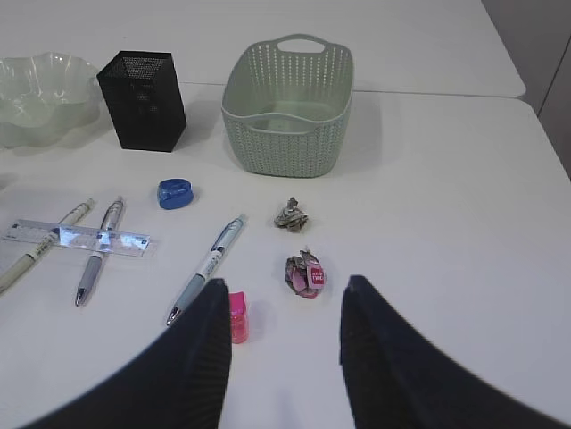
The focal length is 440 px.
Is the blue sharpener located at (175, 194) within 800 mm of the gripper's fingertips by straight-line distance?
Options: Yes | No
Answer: Yes
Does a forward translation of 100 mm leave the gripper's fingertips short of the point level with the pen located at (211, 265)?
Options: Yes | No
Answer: Yes
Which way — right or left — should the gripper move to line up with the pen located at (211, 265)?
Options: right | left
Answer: left
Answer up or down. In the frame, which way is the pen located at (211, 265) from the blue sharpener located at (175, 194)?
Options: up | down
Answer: down
